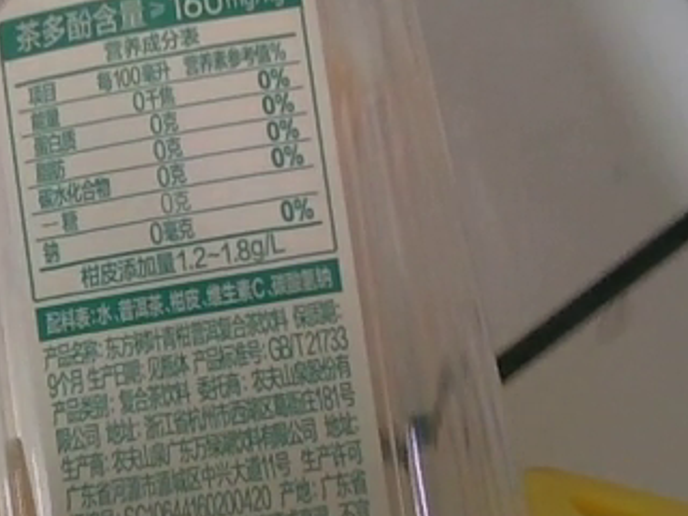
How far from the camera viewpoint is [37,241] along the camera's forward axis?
7.1cm

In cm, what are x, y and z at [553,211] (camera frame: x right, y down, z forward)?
(3.1, -0.7, 13.3)

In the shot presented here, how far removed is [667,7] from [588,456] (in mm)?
69

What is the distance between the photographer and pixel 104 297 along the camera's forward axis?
2.77 inches

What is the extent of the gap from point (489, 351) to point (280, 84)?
0.061 m

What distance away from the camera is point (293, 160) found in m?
0.073

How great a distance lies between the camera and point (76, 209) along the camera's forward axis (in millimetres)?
72

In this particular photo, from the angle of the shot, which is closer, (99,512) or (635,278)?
(99,512)

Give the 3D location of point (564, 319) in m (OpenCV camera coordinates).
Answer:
(0.032, 0.009, 0.131)

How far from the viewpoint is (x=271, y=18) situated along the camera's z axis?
0.247 feet

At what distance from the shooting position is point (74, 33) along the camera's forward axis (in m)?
0.075

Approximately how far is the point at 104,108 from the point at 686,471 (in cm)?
9.7

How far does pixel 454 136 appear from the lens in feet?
0.444

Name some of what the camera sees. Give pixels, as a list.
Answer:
- clear plastic bottle (181,274)

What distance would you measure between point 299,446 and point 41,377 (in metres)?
0.022

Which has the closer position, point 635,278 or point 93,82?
point 93,82

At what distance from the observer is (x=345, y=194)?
0.240ft
